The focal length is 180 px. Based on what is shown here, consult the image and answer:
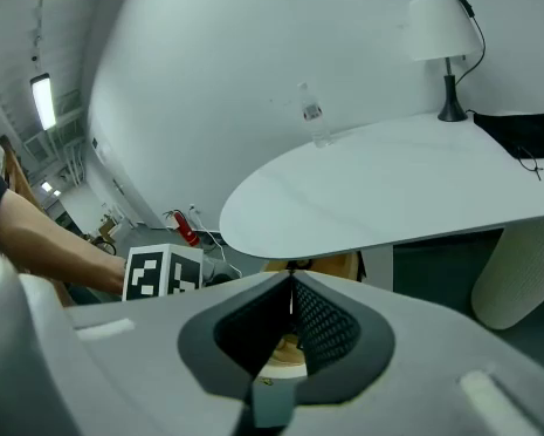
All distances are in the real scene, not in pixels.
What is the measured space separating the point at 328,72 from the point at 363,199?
1.742 ft

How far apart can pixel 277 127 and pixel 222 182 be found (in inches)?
24.37

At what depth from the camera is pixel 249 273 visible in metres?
1.334

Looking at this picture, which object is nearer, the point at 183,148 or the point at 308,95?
the point at 308,95

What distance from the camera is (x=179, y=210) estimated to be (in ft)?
6.298

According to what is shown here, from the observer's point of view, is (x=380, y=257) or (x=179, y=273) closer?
(x=179, y=273)

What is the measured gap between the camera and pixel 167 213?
1852mm

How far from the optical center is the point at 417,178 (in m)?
0.261

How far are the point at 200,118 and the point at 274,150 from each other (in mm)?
499

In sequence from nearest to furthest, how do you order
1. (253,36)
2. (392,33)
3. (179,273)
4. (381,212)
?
(179,273) → (381,212) → (392,33) → (253,36)

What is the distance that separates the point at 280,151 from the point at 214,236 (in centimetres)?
134.5

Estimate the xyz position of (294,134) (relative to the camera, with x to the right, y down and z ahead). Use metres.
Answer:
(0.095, -0.375, 0.735)

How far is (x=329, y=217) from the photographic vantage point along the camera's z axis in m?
0.308

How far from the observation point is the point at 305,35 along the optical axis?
42.2cm

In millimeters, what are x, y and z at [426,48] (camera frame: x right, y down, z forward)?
(483, -519, 274)

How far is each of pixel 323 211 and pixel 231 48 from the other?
803 mm

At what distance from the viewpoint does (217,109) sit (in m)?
0.819

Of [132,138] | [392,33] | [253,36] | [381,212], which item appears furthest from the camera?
[132,138]

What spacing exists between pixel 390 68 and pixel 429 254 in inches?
37.87

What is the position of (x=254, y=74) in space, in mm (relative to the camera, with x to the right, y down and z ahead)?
(-92, -603, 610)

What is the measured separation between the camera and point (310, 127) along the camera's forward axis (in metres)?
0.541

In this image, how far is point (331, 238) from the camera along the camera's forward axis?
272mm

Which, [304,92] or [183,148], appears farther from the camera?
[183,148]
